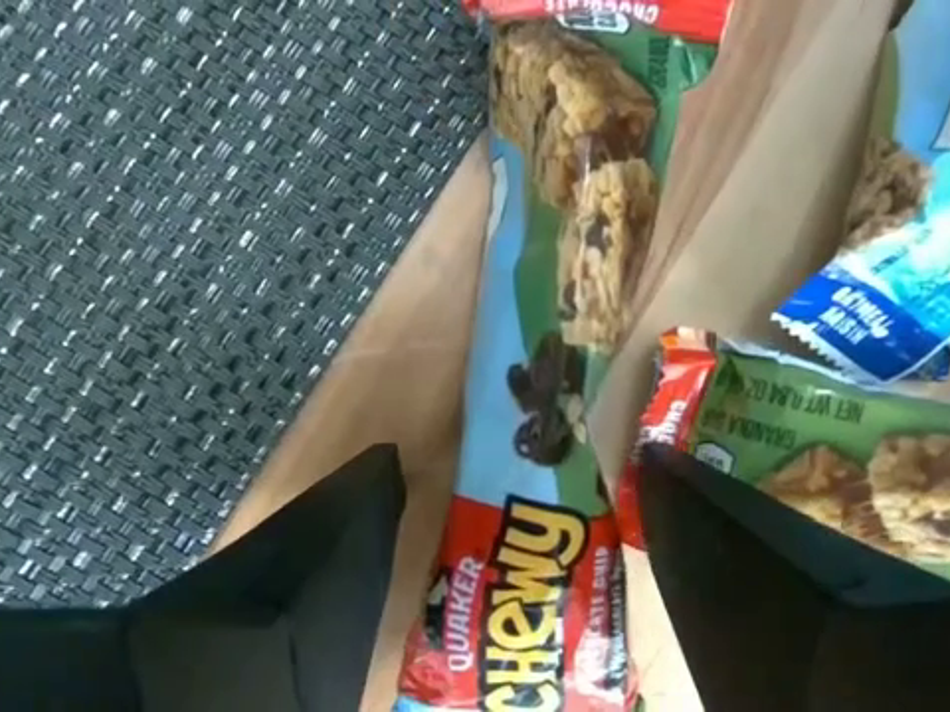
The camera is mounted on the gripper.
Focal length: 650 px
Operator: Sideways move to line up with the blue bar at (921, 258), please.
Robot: right 2.7 inches
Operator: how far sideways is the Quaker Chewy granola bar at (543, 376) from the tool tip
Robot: right 0.1 inches
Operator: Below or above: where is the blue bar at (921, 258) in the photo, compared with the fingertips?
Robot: above
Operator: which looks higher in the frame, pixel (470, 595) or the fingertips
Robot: the fingertips
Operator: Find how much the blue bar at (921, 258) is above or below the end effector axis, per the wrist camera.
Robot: up 1.3 inches
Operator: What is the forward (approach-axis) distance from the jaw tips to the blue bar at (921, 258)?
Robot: around 0.4 inches
